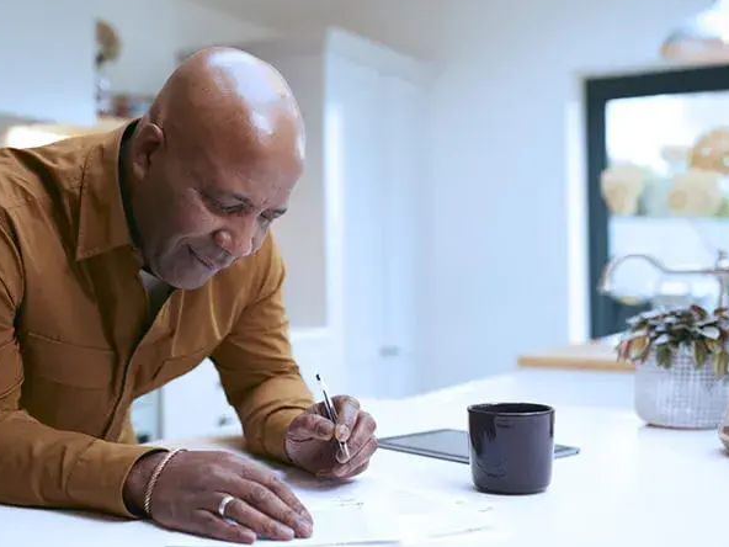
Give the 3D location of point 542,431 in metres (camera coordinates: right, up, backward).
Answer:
(0.19, -0.17, -1.14)

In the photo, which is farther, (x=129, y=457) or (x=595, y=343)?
(x=595, y=343)

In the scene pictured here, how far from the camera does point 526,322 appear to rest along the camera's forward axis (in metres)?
4.74

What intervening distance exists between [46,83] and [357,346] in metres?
1.69

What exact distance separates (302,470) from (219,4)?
3640mm

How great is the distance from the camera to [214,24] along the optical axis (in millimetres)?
4633

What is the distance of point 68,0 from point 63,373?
86.5 inches

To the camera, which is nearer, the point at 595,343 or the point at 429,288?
the point at 595,343

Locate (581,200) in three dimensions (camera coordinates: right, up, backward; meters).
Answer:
(0.96, 0.32, -4.78)

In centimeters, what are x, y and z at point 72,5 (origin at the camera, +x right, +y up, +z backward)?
(-90, 83, -325)

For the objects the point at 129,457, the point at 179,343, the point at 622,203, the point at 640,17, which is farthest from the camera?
the point at 640,17

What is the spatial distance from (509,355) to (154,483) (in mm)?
3849

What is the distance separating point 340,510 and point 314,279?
9.90ft

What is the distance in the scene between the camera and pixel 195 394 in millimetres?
3446

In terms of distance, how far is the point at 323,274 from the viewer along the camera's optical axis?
159 inches

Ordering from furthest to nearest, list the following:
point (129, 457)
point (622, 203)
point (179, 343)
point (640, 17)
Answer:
point (640, 17) → point (622, 203) → point (179, 343) → point (129, 457)

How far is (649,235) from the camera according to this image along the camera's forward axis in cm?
470

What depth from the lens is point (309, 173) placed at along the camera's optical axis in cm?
410

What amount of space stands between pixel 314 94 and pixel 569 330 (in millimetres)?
1547

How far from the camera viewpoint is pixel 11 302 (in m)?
1.20

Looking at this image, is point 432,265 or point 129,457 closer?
point 129,457

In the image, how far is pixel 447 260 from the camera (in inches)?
194

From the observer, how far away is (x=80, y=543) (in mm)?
939
